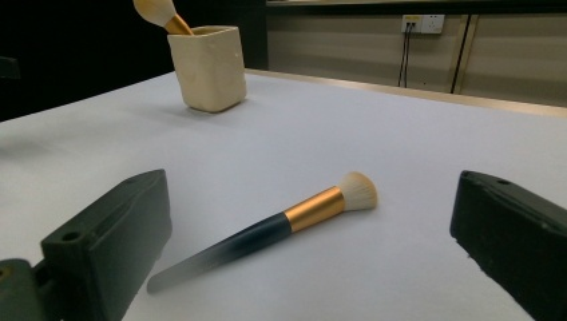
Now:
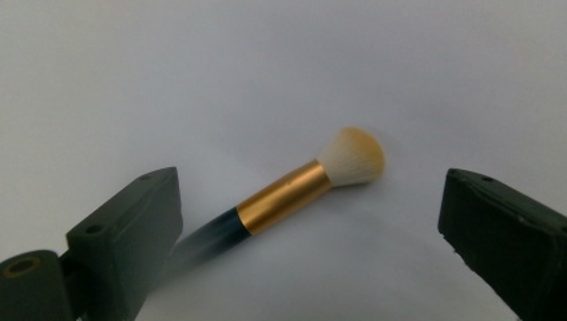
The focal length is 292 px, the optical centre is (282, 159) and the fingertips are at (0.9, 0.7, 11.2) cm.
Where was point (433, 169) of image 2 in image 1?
[419, 202]
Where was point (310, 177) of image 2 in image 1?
[332, 194]
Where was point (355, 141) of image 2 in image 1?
[358, 176]
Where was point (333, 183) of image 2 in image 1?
[345, 206]
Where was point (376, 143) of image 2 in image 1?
[373, 184]
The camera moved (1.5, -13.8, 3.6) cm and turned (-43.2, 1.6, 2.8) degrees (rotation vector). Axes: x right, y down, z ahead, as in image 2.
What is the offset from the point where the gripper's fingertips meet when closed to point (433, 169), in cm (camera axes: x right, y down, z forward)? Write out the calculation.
In image 1: (419, 202)
Lens distortion: small
Without the rotation = (419, 202) rotated by (43.2, -1.6, -2.8) degrees = (433, -52)
Disparity in y = -52 - 169 = -221 px
Pixels from centre = -52 - 159 = -211 px
Depth = (focal length * move down - pixels from centre * move ahead) / disparity = (292 * (-13.8) - (-211) * 3.6) / (-221) = (-4029.6 - (-759.6)) / (-221) = -3270 / (-221) = 14.8 cm
Right of the camera = (x - centre x) * depth / focal length = (433 - 282) * 14.8 / 292 = 7.7 cm
Down from the camera = (y - centre y) * depth / focal length = (169 - 159) * 14.8 / 292 = 0.5 cm
From the fingertips = (right, down, depth) - fingertips = (7.7, 0.5, 14.8) - (0.9, 0.7, 11.2) = (6.8, -0.2, 3.6) cm
If I closed now, would that point be between the fingertips? no
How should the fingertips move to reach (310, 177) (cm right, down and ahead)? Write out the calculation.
In image 1: (332, 194)
Lens distortion: small
Without the rotation = (332, 194) rotated by (43.2, -1.6, -2.8) degrees = (330, -59)
Disparity in y = -59 - 177 = -236 px
Pixels from centre = -59 - 159 = -218 px
Depth = (focal length * move down - pixels from centre * move ahead) / disparity = (292 * (-13.8) - (-218) * 3.6) / (-236) = (-4029.6 - (-784.8)) / (-236) = -3244.8 / (-236) = 13.7 cm
Right of the camera = (x - centre x) * depth / focal length = (310 - 282) * 13.7 / 292 = 1.3 cm
Down from the camera = (y - centre y) * depth / focal length = (177 - 159) * 13.7 / 292 = 0.8 cm
From the fingertips = (right, down, depth) - fingertips = (1.3, 0.8, 13.7) - (0.9, 0.7, 11.2) = (0.4, 0.1, 2.5) cm
If I closed now, would that point be between the fingertips? no
